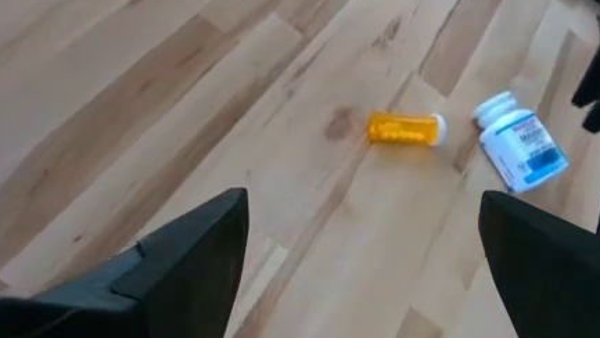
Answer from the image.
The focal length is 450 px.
How far from the camera would you say the white bottle at (528, 158) is? A rough figure will do. Reply in plain English.
The depth of the white bottle at (528, 158) is 0.37 m.
I'm curious how wide the white bottle at (528, 158) is. A rough figure will do. Reply in plain English.
The white bottle at (528, 158) measures 0.05 m across.
Report the depth value at the orange white-capped bottle at (392, 128). A rough figure will do. Reply in plain English.
The depth of the orange white-capped bottle at (392, 128) is 0.37 m.
Could you tell me how long the white bottle at (528, 158) is in the real world? A rough figure will do. Reply in plain English.
Measured end to end, the white bottle at (528, 158) is approximately 0.08 m.
Measure the straight-line distance from the orange white-capped bottle at (392, 128) to the white bottle at (528, 158). A rough figure will do. Reply in plain English.
As the crow flies, the orange white-capped bottle at (392, 128) to the white bottle at (528, 158) is 0.12 m.
